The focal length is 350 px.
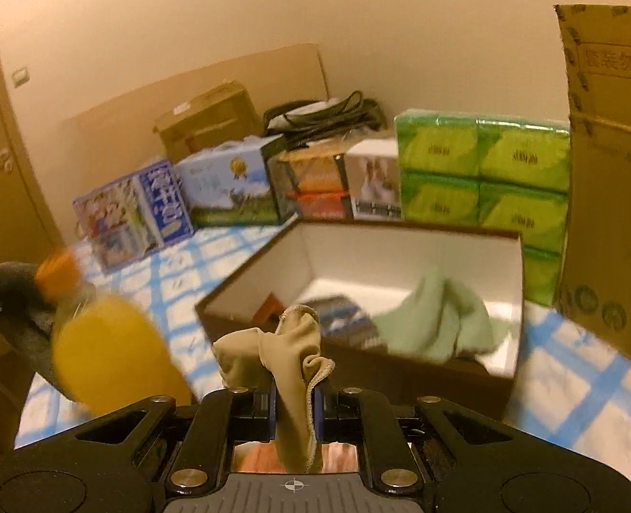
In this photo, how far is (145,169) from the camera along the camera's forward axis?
0.824 m

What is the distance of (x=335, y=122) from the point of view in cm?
131.6

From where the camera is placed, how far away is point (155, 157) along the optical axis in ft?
5.000

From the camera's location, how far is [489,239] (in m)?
0.424

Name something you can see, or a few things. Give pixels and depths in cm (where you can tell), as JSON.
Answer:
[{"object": "tall cardboard box", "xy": [619, 173]}, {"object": "beige cloth", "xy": [289, 346], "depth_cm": 11.8}, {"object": "pale green cloth", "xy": [438, 321], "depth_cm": 39.7}, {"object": "open brown box", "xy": [414, 244], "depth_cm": 48.5}, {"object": "grey towel", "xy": [7, 283]}]

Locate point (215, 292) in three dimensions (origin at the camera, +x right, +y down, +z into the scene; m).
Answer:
(-0.121, 0.043, 0.421)

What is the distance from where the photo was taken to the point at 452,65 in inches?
39.72

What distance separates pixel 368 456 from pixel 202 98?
158.6cm

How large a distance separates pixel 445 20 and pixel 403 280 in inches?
37.61

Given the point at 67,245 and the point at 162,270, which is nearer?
the point at 162,270

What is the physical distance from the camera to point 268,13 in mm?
1530

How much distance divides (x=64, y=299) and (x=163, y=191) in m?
0.737

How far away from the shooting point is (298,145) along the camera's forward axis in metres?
1.320

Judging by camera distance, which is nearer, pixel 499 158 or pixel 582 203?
pixel 582 203

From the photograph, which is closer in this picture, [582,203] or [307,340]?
[307,340]

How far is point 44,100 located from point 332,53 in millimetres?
1409

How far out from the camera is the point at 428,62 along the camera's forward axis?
1.098m

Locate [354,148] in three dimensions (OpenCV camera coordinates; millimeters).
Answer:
(74, -200, 640)
